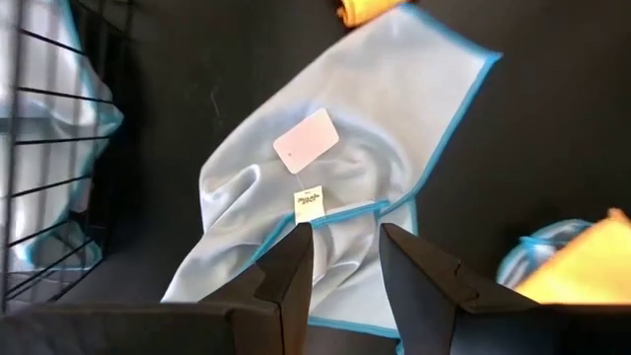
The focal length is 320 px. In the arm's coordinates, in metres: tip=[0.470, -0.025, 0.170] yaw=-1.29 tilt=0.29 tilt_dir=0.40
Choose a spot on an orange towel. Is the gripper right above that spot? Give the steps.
Orange towel: pixel (584, 277)
Spot straight below the gripper: (337, 190)
Offset right in the image ≈ 0.180 m
Offset up in the image ≈ -0.060 m
Image right, in the arm's axes = (cos(yaw), sin(yaw)) = (cos(-1.29), sin(-1.29)) = (0.277, -0.961)
Image up, in the arm's axes = (-sin(yaw), cos(yaw)) = (0.961, 0.277)
Move = offset right × image right + offset up × image up = 0.180 × (0.277, -0.961) + (-0.060) × (0.961, 0.277) = (-0.008, -0.190) m
New position = tip + move = (0.470, -0.025) + (-0.008, -0.190) = (0.462, -0.215) m
Distance to move = √((-0.008)² + (-0.190)²) = 0.190 m
Lined up (within 0.02 m)? 0.190 ≥ 0.02, so no
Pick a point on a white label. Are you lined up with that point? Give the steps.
White label: pixel (308, 198)
Spot straight below the gripper: (337, 190)
Offset right in the image ≈ -0.026 m
Offset up in the image ≈ -0.007 m
Image right, in the arm's axes = (cos(yaw), sin(yaw)) = (cos(-1.29), sin(-1.29)) = (0.277, -0.961)
Image up, in the arm's axes = (-sin(yaw), cos(yaw)) = (0.961, 0.277)
Move = offset right × image right + offset up × image up = -0.026 × (0.277, -0.961) + (-0.007) × (0.961, 0.277) = (-0.014, 0.023) m
New position = tip + move = (0.470, -0.025) + (-0.014, 0.023) = (0.456, -0.002) m
Distance to move = √((-0.014)² + 0.023²) = 0.027 m
Lined up (within 0.02 m)? 0.027 ≥ 0.02, so no
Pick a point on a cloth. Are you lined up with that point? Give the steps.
Cloth: pixel (392, 82)
Spot straight below the gripper: (337, 190)
Offset right in the image ≈ 0.045 m
Offset up in the image ≈ 0.091 m
Image right, in the arm's axes = (cos(yaw), sin(yaw)) = (cos(-1.29), sin(-1.29)) = (0.277, -0.961)
Image up, in the arm's axes = (-sin(yaw), cos(yaw)) = (0.961, 0.277)
Move = offset right × image right + offset up × image up = 0.045 × (0.277, -0.961) + 0.091 × (0.961, 0.277) = (0.100, -0.018) m
New position = tip + move = (0.470, -0.025) + (0.100, -0.018) = (0.570, -0.043) m
Distance to move = √(0.100² + (-0.018)²) = 0.102 m
Lined up (within 0.02 m)? 0.102 ≥ 0.02, so no
